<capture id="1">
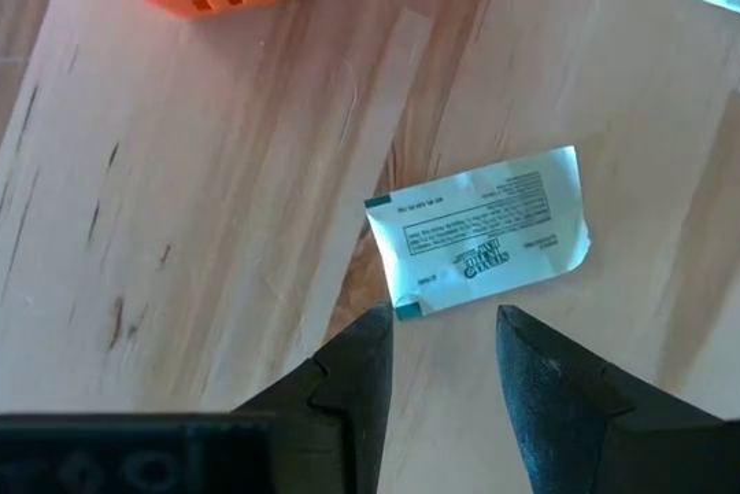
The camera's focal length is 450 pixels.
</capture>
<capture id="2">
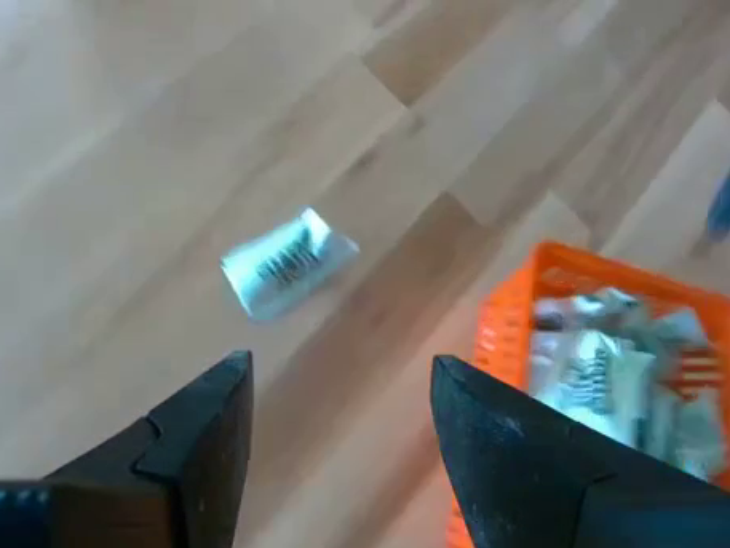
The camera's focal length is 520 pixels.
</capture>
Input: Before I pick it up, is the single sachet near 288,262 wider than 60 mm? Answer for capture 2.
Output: Nope.
